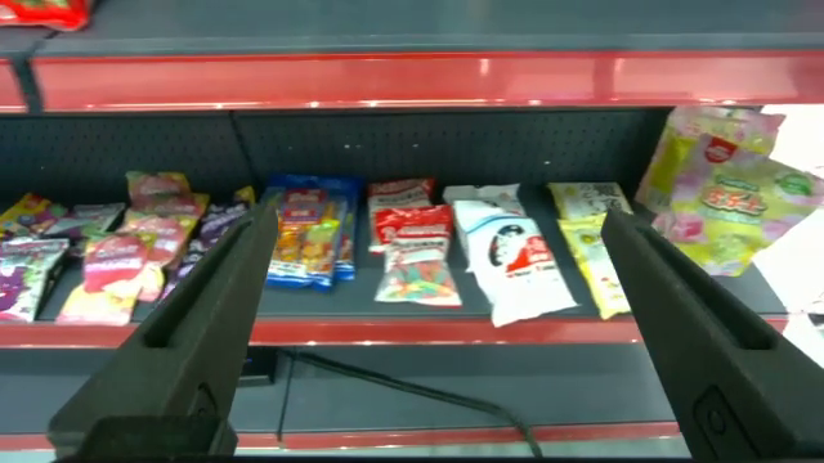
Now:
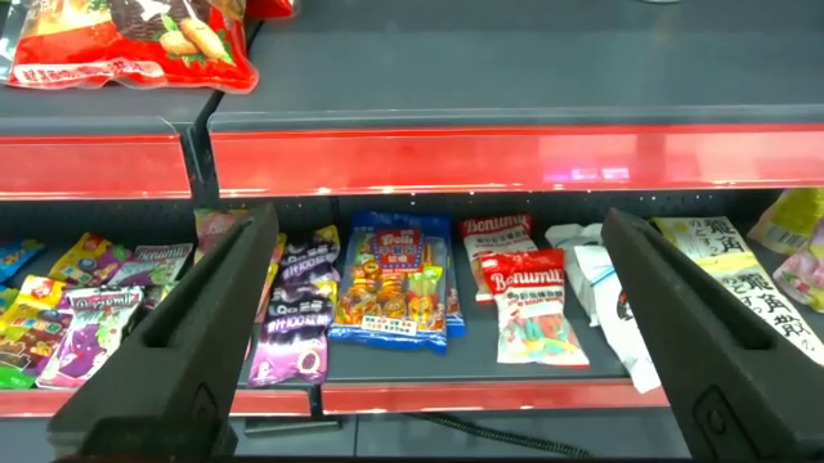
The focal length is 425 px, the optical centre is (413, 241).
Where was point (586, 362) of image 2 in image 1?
[458, 303]
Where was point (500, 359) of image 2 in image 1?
[376, 298]
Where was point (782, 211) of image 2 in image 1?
[657, 175]
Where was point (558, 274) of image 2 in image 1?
[443, 227]
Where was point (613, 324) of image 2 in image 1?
[484, 269]
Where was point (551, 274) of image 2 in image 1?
[437, 227]
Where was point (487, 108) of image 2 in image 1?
[252, 39]
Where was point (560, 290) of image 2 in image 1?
[443, 240]
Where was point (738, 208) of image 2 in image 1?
[624, 175]
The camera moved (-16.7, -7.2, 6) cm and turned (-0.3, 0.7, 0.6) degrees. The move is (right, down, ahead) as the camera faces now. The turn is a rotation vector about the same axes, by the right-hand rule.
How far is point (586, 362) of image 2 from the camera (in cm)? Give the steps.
Match in image 1: (458, 303)
Lens distortion: small
With the camera's turn undone = (458, 303) rotated by (0.3, -0.7, -0.6) degrees = (453, 300)
Parallax in x = 453 − 586 = -133 px
Pixels from centre = 453 − 413 = 40 px
Depth = (focal length × move right − pixels from centre × move ahead) ÷ parallax = (425 × (-16.7) − 40 × 6) ÷ (-133) = (-7097.5 − 240) ÷ (-133) = -7337.5 ÷ (-133) = 55.2 cm
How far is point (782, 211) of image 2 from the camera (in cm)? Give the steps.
Match in image 1: (657, 175)
Lens distortion: small
With the camera's turn undone = (657, 175) rotated by (0.3, -0.7, -0.6) degrees = (650, 171)
Parallax in x = 650 − 782 = -132 px
Pixels from centre = 650 − 413 = 237 px
Depth = (focal length × move right − pixels from centre × move ahead) ÷ parallax = (425 × (-16.7) − 237 × 6) ÷ (-132) = (-7097.5 − 1422) ÷ (-132) = -8519.5 ÷ (-132) = 64.5 cm
